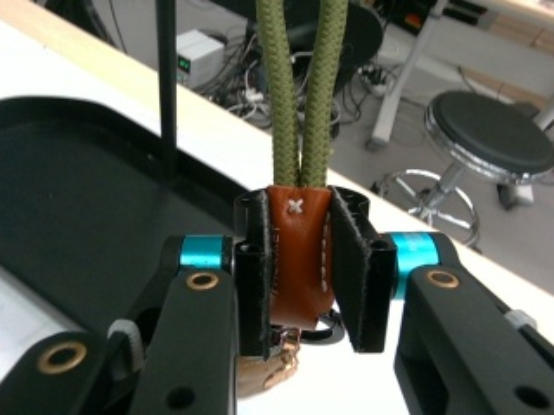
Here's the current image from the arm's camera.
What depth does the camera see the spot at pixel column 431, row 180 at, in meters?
1.58
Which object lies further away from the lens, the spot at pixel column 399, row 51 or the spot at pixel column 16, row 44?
spot at pixel column 399, row 51
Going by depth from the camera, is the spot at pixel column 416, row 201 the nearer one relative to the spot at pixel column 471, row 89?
Yep
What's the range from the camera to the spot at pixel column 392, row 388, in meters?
0.26
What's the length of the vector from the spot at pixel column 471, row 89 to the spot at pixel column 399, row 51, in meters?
0.49
